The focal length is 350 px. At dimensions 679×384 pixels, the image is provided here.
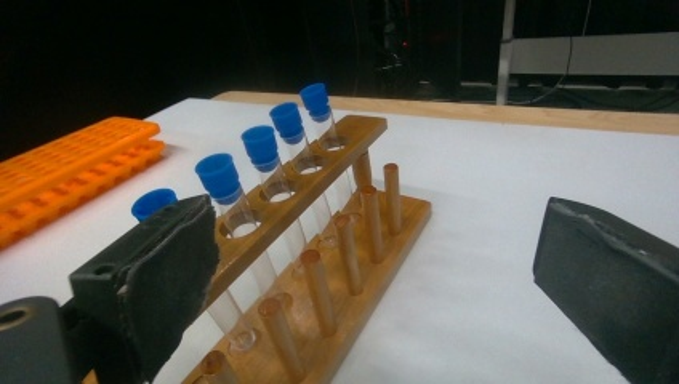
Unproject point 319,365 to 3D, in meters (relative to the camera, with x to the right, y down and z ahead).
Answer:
(-0.010, 0.092, 0.183)

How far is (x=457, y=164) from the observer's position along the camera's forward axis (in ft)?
1.135

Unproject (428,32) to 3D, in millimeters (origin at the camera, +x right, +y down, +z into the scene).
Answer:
(485, -862, 1881)

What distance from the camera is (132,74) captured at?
111.6 centimetres

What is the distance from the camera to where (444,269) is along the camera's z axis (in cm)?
23.9

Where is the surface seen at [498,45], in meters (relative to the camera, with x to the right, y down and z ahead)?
(0.903, -0.825, 1.954)

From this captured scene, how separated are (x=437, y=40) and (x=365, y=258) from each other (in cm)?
179.8

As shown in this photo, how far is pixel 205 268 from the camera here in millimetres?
81

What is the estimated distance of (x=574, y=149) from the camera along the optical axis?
0.332 m

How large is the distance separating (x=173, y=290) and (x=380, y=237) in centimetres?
16.5

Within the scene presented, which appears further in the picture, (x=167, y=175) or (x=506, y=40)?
(x=506, y=40)

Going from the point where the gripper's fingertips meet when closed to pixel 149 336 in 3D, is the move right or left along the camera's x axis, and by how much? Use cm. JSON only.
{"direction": "left", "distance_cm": 4.2}

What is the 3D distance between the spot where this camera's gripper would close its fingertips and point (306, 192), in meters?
0.085

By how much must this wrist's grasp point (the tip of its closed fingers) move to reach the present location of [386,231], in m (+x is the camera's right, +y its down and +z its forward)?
(0.027, 0.023, 0.147)

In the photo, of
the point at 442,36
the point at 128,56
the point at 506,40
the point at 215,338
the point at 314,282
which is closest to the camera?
the point at 314,282

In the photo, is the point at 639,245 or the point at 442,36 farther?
the point at 442,36

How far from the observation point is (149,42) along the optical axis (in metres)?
1.147

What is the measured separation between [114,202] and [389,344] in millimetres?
358

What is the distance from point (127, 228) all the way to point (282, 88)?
5.051 feet

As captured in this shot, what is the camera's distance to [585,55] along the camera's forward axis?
4.585ft

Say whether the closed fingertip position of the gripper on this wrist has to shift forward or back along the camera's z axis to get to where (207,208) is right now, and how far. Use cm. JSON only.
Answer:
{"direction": "back", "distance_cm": 3.0}

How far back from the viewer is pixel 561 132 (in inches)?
14.32

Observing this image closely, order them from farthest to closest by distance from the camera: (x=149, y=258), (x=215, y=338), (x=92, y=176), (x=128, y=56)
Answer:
(x=128, y=56), (x=92, y=176), (x=215, y=338), (x=149, y=258)

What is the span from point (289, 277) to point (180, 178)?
25.3 cm

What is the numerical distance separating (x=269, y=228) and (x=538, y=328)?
0.519 feet

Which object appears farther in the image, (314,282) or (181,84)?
(181,84)

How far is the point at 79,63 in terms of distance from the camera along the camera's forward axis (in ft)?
3.198
